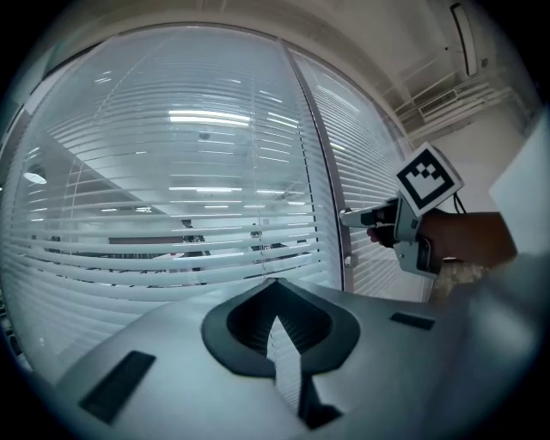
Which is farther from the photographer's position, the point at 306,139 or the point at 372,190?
the point at 372,190

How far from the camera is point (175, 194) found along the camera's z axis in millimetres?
151

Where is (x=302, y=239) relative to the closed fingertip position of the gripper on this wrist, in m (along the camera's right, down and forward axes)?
(0.038, -0.018, 0.115)

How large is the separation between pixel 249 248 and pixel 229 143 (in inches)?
6.92

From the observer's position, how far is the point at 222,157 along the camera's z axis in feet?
0.604

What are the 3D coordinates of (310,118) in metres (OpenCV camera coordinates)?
(0.092, -0.268, 0.286)

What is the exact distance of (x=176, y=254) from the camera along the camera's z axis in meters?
0.142

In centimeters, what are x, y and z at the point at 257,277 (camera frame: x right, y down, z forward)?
(-2.7, 8.6, 18.0)

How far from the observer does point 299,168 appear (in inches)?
9.64

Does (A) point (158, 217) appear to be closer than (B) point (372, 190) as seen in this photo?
Yes

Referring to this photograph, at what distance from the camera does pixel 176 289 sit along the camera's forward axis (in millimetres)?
131

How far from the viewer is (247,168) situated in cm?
20.0

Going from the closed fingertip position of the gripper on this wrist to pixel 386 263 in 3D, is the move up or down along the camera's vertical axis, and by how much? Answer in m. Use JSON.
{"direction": "down", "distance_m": 0.092}

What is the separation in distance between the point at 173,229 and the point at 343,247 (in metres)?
0.293

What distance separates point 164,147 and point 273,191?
19.0 cm

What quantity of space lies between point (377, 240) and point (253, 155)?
258 mm

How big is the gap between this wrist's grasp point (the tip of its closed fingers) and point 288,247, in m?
0.102

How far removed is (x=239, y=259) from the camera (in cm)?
17.6

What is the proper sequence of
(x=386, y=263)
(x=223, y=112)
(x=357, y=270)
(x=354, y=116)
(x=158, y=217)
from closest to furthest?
(x=158, y=217) → (x=223, y=112) → (x=357, y=270) → (x=386, y=263) → (x=354, y=116)

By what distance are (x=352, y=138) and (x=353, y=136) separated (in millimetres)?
24

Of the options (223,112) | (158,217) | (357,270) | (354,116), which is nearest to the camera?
(158,217)

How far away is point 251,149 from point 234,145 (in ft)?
0.099

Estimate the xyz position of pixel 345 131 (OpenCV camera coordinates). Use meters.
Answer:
(0.235, -0.294, 0.356)

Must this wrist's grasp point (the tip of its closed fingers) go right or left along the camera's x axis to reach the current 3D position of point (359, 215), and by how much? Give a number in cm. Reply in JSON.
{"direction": "right", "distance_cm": 12.8}

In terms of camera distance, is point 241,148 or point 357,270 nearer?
point 241,148

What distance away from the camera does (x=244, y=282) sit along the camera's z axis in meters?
0.171

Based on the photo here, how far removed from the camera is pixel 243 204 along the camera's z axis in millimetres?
193
